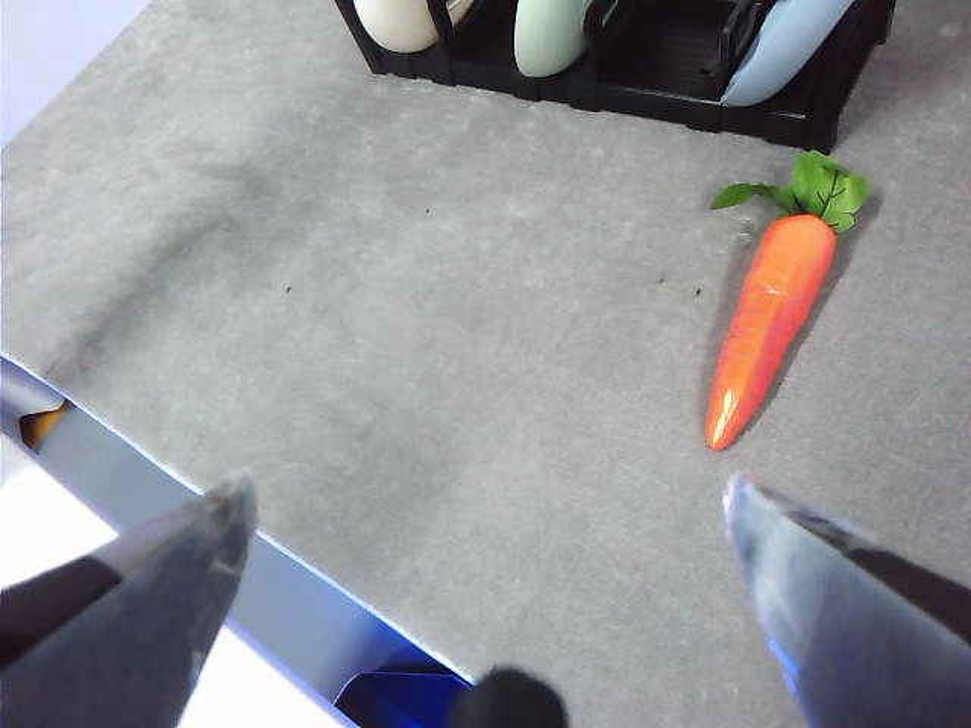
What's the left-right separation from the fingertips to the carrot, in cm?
right: 18.7 cm
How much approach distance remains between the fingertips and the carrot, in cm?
28.4 cm
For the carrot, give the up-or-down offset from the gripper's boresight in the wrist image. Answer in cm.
up: 1.9 cm
